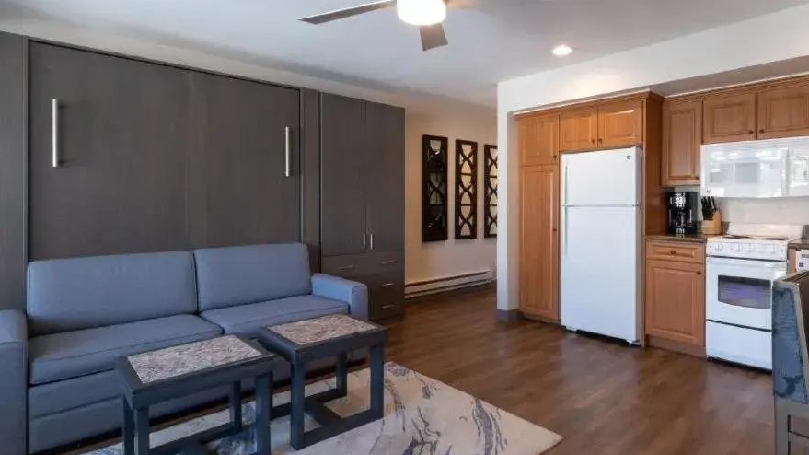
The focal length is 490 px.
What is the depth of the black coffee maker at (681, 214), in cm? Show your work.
Opposite edges: (681, 189), (681, 235)
Actual size ≈ 41.3 cm
Size in pixels = 235 - 189 = 46 px
Distance = focal length * actual size / size in pixels = 490 * 41.3 / 46 = 439.9 cm
